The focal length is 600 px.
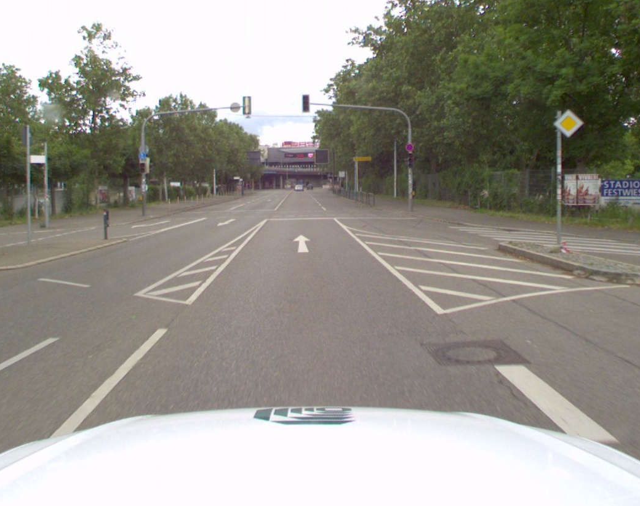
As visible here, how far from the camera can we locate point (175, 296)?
28.3 feet

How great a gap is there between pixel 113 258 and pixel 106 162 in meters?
24.5

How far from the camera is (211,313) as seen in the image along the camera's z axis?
24.1 ft

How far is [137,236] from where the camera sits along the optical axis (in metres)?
19.6

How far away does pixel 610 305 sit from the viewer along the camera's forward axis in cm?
783

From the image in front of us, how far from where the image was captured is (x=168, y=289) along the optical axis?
29.9 ft

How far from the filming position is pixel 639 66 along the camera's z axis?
2055cm

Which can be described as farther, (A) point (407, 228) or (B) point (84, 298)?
(A) point (407, 228)

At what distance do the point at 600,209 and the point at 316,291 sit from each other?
61.7 feet

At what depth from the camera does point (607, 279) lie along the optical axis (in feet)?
32.4

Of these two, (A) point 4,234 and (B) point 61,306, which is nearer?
(B) point 61,306

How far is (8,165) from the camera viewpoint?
24.7 metres

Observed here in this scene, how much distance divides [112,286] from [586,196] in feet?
65.7

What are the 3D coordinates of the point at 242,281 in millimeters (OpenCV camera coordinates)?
(-1277, 432, 9800)

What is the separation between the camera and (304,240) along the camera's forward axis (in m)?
17.0

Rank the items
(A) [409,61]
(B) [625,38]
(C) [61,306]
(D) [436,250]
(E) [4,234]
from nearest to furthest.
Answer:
(C) [61,306] < (D) [436,250] < (B) [625,38] < (E) [4,234] < (A) [409,61]

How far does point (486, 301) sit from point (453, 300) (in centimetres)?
46

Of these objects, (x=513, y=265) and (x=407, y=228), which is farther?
(x=407, y=228)

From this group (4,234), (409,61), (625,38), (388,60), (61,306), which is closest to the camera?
(61,306)

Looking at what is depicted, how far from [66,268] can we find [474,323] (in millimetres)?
8360

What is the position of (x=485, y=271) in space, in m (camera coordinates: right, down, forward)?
(2.89, 0.28, 10.75)

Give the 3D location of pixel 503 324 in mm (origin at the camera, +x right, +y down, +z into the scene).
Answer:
(1973, 739, 6707)

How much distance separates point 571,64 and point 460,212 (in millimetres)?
10300
